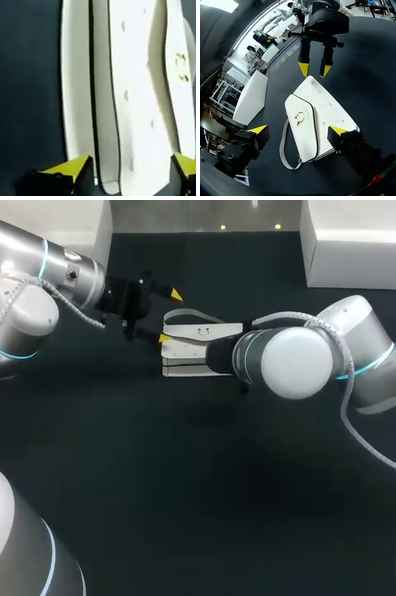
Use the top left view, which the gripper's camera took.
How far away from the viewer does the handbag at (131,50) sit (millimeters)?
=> 137 millimeters.
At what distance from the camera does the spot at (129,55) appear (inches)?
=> 5.3 inches.
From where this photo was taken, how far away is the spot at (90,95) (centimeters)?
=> 17.2 centimeters.
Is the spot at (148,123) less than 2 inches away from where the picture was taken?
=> No.
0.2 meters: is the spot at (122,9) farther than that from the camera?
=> No.
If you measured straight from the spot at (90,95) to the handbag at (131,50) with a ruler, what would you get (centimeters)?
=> 5.5 centimeters.
